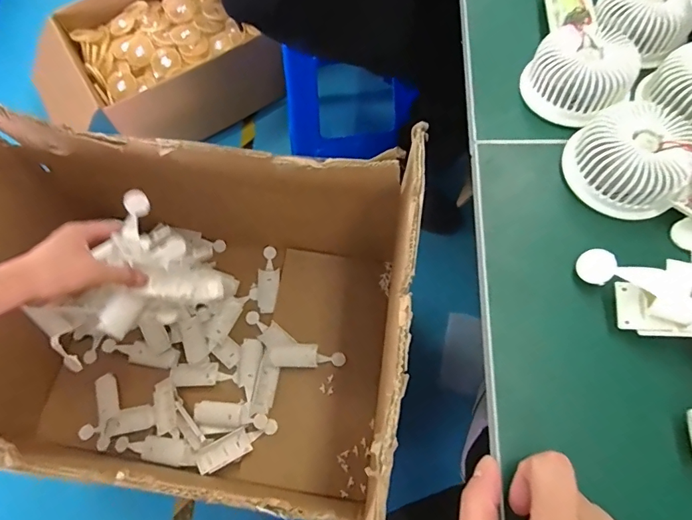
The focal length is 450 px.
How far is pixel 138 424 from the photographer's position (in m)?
0.770

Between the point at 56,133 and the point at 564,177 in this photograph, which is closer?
the point at 564,177

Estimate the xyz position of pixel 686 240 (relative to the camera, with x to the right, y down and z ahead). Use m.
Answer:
(0.250, -0.014, 0.331)

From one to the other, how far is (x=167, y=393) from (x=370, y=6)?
0.725 metres

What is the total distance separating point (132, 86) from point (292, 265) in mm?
768

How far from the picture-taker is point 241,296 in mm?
866

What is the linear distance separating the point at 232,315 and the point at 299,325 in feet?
0.417

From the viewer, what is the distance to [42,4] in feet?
5.659

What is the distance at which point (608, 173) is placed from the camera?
0.344m

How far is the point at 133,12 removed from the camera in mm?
1306

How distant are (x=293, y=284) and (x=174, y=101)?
683 millimetres

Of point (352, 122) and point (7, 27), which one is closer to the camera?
point (352, 122)

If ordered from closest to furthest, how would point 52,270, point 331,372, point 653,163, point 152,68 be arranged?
point 653,163, point 52,270, point 331,372, point 152,68

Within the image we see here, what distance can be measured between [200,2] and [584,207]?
1.362 metres

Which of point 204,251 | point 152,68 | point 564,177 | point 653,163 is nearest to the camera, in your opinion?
point 653,163

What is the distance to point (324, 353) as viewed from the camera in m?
0.808

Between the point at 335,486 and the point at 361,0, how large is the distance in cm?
77.2

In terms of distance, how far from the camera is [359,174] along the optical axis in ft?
1.650

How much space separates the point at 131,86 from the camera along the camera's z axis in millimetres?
1227

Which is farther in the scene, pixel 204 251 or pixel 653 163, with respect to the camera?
pixel 204 251

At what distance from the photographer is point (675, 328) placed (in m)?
0.290

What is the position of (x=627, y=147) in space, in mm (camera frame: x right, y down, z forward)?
(209, -83, 335)

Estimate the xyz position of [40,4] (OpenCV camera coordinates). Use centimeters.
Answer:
(-116.4, -97.2, 172.2)
